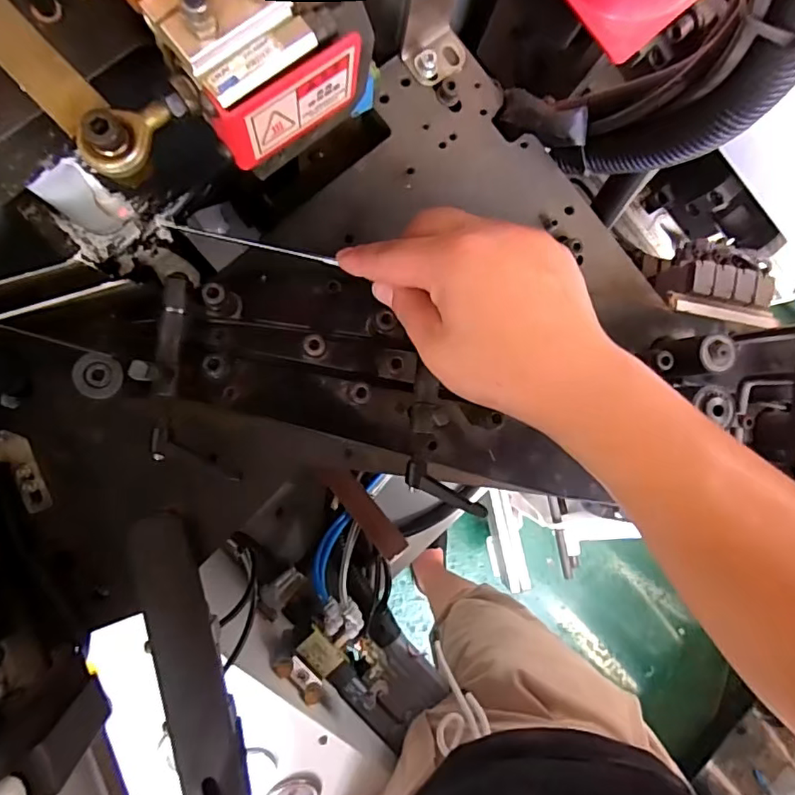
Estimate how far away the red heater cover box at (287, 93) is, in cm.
21.4
